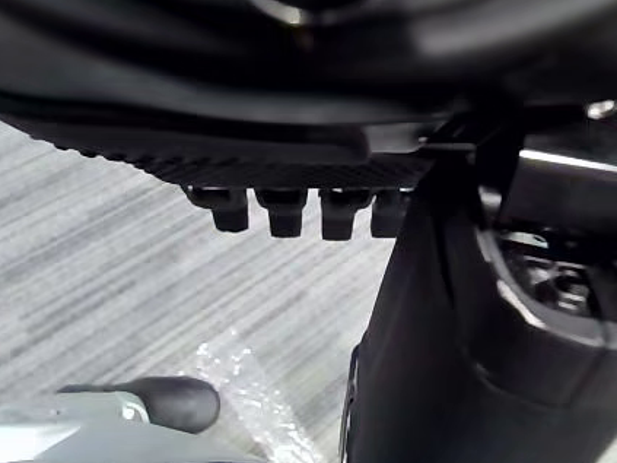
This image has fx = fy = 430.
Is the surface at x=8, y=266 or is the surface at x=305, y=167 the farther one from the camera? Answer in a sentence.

Depth comparison of the surface at x=8, y=266 and the surface at x=305, y=167: the farther is the surface at x=8, y=266.

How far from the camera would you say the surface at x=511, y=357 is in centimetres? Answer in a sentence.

The image puts the surface at x=511, y=357 at a depth of 4.7 cm.

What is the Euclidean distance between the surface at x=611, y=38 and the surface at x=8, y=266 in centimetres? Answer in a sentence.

The surface at x=611, y=38 and the surface at x=8, y=266 are 64.1 cm apart.

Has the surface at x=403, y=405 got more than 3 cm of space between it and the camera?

Yes

